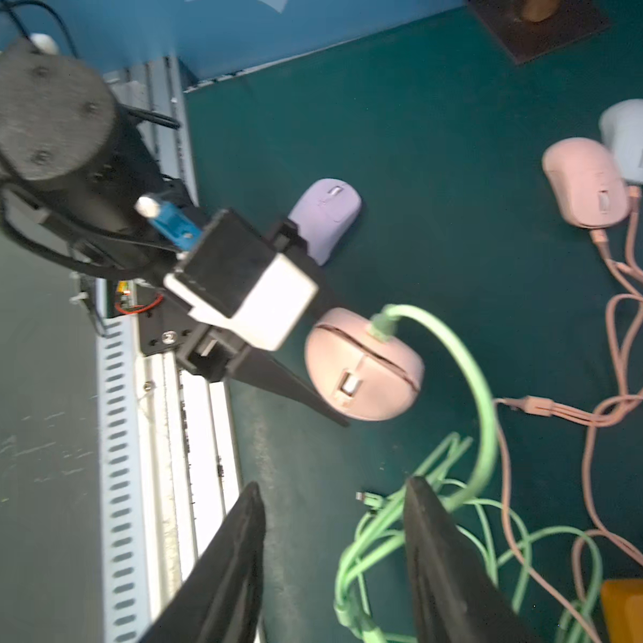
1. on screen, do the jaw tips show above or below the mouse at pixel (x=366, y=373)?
below
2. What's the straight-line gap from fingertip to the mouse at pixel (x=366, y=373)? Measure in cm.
9
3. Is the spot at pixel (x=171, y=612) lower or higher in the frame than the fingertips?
lower
